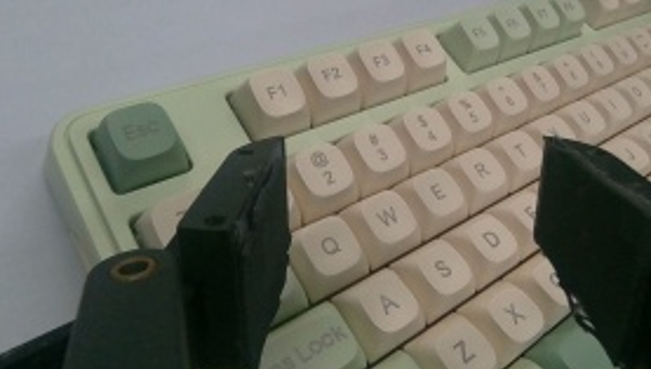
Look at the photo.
**Question:** Where in the image can you see a keyboard?
**Answer:** 475,123

